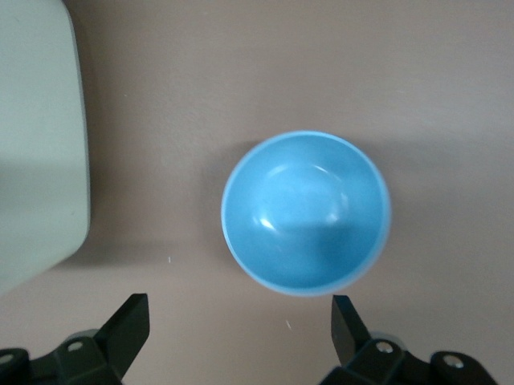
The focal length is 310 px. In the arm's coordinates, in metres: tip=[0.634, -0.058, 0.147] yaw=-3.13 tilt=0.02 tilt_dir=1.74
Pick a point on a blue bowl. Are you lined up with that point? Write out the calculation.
Blue bowl: pixel (306, 206)
Spot straight below the gripper: (246, 260)
Offset right in the picture ≈ 0.054 m
Offset up in the picture ≈ 0.038 m
Picture right, in the arm's axes = (cos(yaw), sin(yaw)) = (cos(-3.13), sin(-3.13)) = (-1.000, -0.012)
Picture up, in the arm's axes = (-sin(yaw), cos(yaw)) = (0.012, -1.000)
Move = offset right × picture right + offset up × picture up = 0.054 × (-1.000, -0.012) + 0.038 × (0.012, -1.000) = (-0.054, -0.039) m
Target = tip + move = (0.634, -0.058) + (-0.054, -0.039) = (0.580, -0.097) m
Distance to move = √((-0.054)² + (-0.039)²) = 0.067 m
Lined up (within 0.02 m)? 0.067 ≥ 0.02, so no
